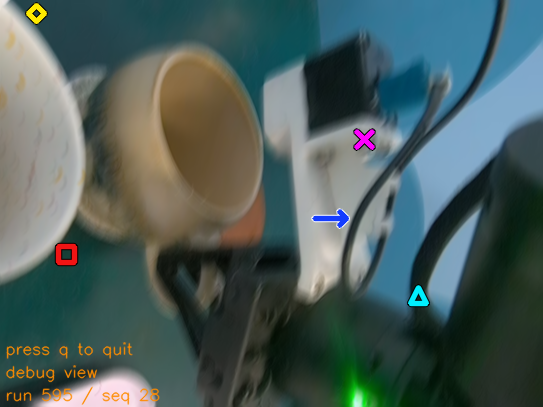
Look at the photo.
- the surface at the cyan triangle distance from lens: 15 centimeters.
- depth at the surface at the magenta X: 16 centimeters.
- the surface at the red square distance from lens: 23 centimeters.
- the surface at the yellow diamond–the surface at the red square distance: 14 centimeters.
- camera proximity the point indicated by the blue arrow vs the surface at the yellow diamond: The point indicated by the blue arrow.
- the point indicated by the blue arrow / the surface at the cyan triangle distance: 4 centimeters.
